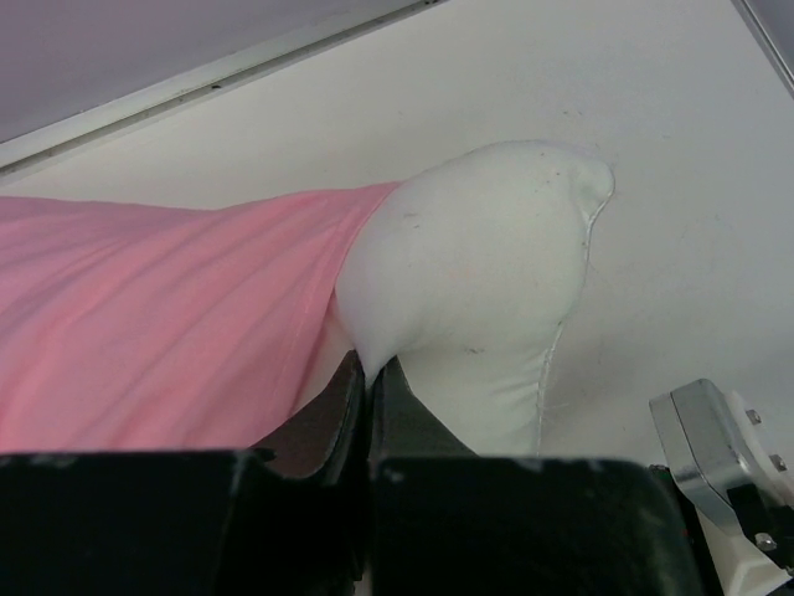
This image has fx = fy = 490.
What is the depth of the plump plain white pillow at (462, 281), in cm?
16.3
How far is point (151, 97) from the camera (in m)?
0.458
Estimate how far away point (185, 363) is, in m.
0.339
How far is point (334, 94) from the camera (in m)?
0.484
